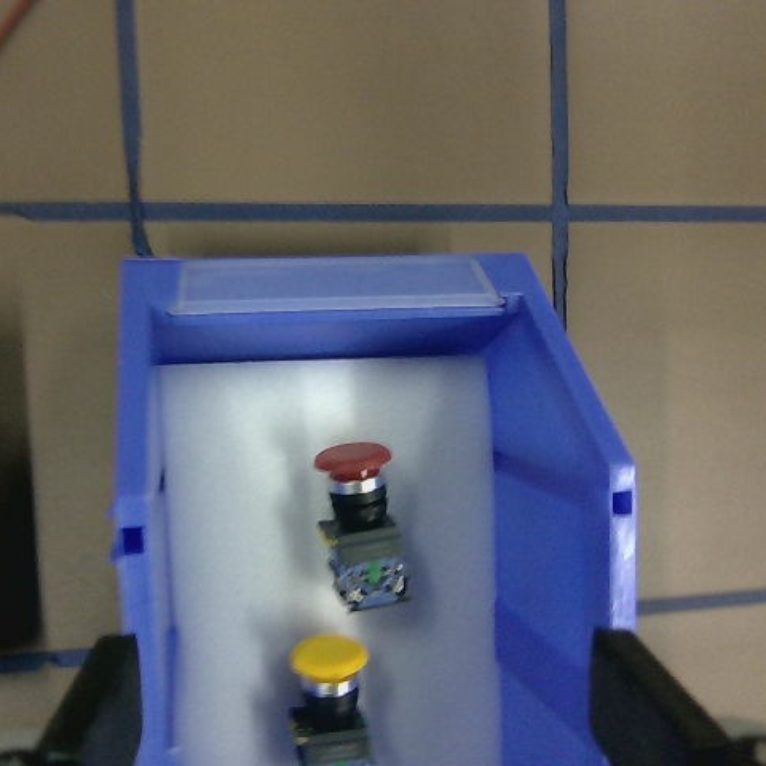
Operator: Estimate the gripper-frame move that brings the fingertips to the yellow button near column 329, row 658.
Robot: Left: 0 centimeters, then down: 10 centimeters, then forward: 20 centimeters
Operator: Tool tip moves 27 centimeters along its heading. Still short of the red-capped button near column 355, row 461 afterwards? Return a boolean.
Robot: False
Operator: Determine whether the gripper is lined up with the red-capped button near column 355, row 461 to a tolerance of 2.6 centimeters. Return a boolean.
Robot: True
